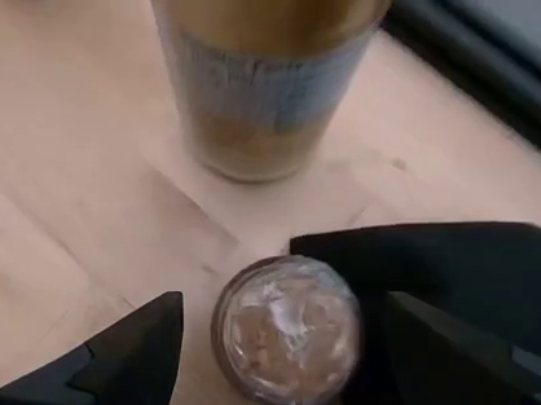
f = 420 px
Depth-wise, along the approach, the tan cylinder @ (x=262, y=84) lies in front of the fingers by 0.8 centimeters.
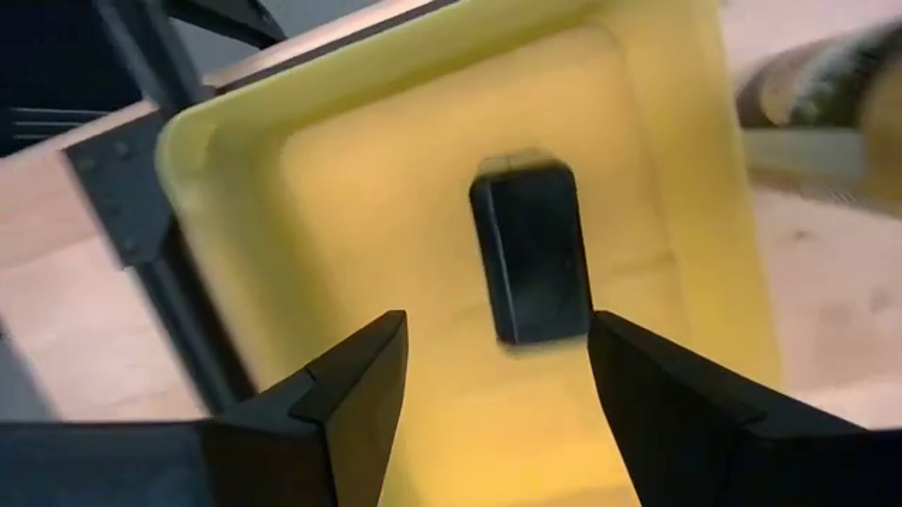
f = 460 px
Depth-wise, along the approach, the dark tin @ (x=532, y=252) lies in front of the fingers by 3.2 centimeters.
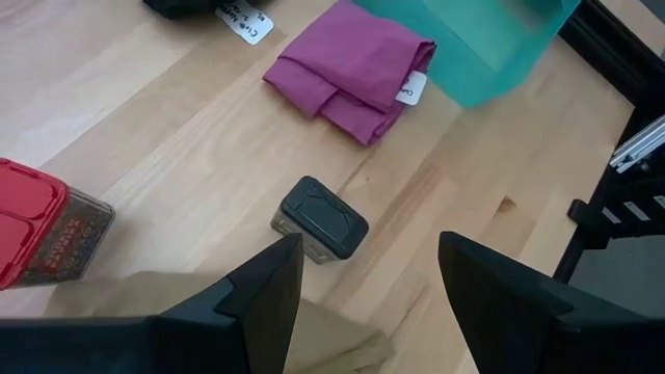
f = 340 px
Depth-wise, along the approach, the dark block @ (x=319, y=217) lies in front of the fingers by 10.4 centimeters.
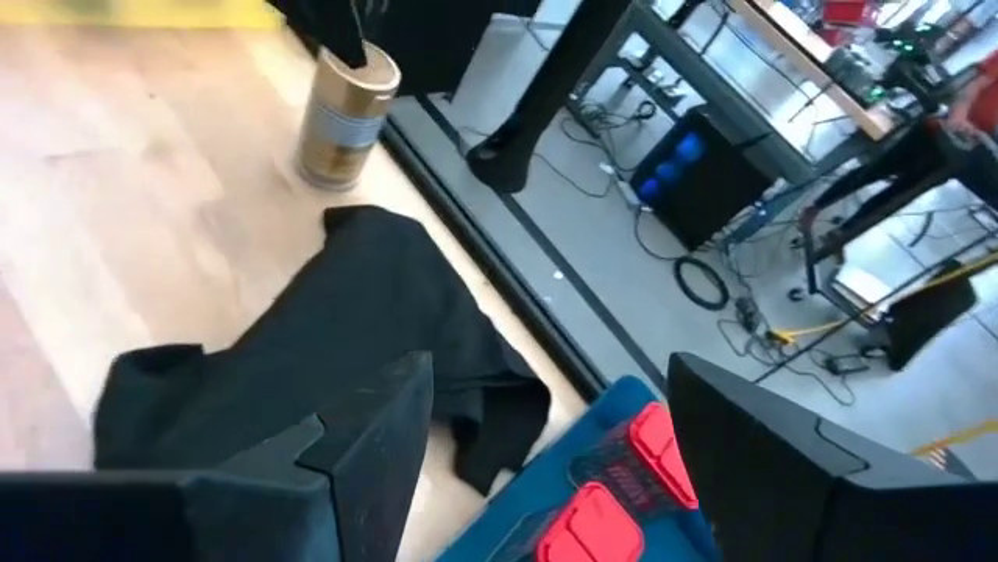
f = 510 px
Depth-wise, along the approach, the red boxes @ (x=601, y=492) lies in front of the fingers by 14.1 centimeters.
